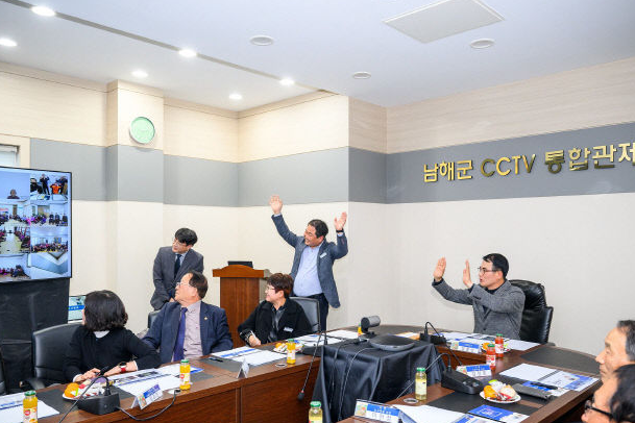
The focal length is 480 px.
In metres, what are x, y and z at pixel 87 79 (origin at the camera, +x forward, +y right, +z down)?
(5.39, -2.56, -1.46)

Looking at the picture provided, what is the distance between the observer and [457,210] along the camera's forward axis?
17.7 ft

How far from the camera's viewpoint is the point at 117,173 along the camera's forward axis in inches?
212

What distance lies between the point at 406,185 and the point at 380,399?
3890 mm

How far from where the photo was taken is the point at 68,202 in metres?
4.45

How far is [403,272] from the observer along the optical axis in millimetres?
5865

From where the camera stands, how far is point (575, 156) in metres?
4.56

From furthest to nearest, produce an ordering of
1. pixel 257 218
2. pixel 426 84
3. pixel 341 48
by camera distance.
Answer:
1. pixel 257 218
2. pixel 426 84
3. pixel 341 48

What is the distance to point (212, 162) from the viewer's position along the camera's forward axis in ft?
21.4

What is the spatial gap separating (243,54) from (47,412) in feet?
10.7

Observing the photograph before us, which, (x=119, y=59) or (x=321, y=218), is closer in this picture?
(x=119, y=59)

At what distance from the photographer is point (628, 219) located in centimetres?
425

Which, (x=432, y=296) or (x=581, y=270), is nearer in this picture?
(x=581, y=270)

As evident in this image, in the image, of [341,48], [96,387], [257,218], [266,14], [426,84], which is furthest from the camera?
[257,218]

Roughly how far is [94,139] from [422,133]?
379 centimetres

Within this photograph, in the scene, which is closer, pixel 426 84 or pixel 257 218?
pixel 426 84

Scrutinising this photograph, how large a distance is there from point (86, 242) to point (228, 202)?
6.36 feet

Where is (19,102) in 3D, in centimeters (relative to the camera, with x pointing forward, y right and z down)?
(495, -303, -111)

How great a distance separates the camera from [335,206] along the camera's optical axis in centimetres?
554

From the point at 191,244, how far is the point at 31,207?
146 cm

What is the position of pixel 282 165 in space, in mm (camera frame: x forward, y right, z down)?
(6161, -454, -594)

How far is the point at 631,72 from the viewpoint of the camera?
4.26m

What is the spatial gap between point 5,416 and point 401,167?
479cm
